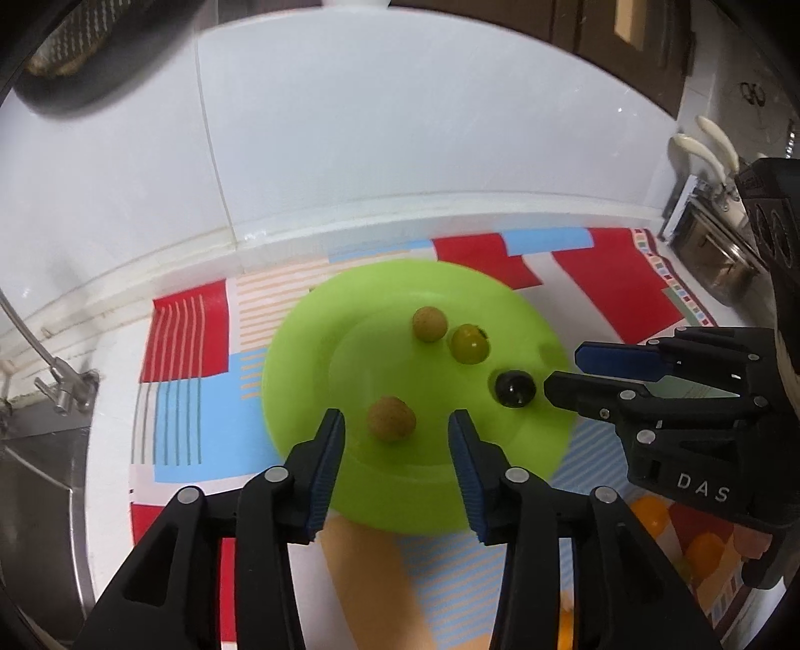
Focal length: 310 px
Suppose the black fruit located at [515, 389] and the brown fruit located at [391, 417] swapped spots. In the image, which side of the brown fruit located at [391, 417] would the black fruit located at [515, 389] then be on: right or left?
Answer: left
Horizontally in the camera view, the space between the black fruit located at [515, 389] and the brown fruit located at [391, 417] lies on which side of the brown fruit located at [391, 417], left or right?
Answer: right
